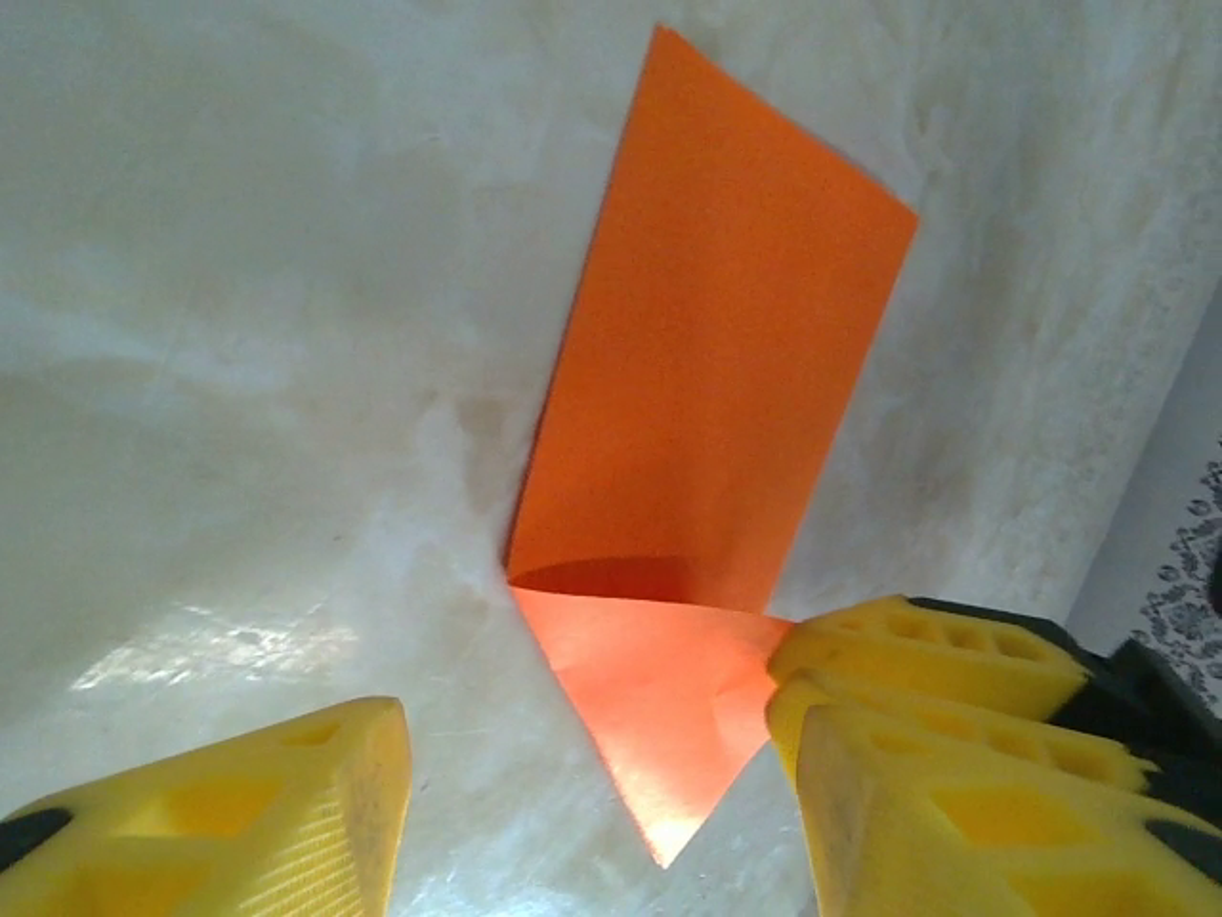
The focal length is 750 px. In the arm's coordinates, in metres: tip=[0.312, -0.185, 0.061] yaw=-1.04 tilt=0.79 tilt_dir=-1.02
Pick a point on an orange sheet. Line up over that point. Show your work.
Orange sheet: pixel (745, 258)
Going straight down, the gripper lands at: (400, 585)
Offset right in the picture: about 0.085 m
Offset up in the picture: about 0.043 m
Picture right, in the arm's axes = (cos(yaw), sin(yaw)) = (cos(-1.04), sin(-1.04)) = (0.506, -0.862)
Picture up, in the arm's axes = (-sin(yaw), cos(yaw)) = (0.862, 0.506)
Move = offset right * picture right + offset up * picture up = 0.085 * (0.506, -0.862) + 0.043 * (0.862, 0.506) = (0.080, -0.052) m
Target = tip + move = (0.312, -0.185) + (0.080, -0.052) = (0.392, -0.237) m
Length of the move = sqrt(0.080^2 + (-0.052)^2) = 0.095 m
Lined up already (within 0.02 m)? 0.095 >= 0.02, so no
